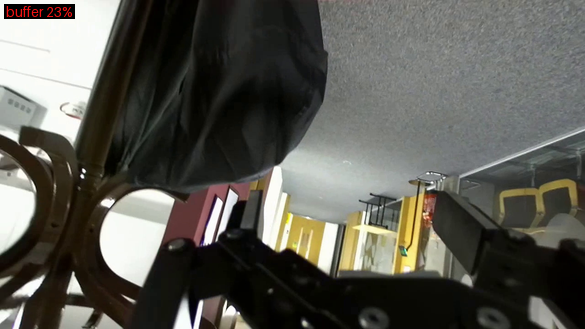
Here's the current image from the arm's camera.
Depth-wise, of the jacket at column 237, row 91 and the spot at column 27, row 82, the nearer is the jacket at column 237, row 91.
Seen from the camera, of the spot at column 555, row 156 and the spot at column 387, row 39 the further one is the spot at column 555, row 156.
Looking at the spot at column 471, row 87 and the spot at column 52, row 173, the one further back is the spot at column 471, row 87.
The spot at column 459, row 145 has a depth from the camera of 3.65 metres.
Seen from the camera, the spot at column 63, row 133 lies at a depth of 2.52 metres.
